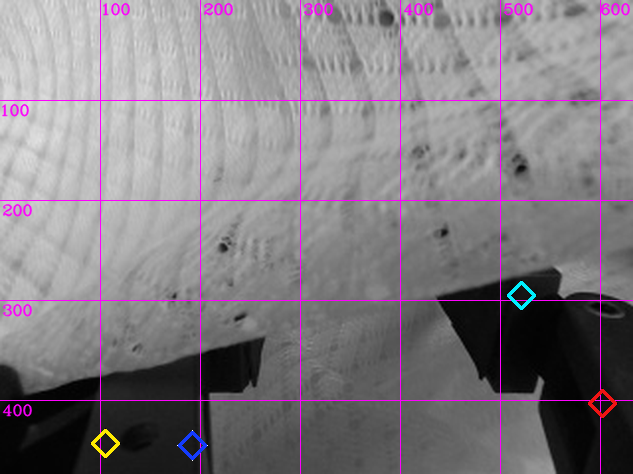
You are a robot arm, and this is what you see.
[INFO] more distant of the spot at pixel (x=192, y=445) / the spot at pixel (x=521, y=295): The spot at pixel (x=521, y=295).
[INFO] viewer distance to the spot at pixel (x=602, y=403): 0.06 m.
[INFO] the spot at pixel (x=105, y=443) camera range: 0.05 m.
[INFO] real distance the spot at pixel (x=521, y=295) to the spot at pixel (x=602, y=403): 0.02 m.
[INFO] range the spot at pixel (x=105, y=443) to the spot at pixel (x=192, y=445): 0.01 m.
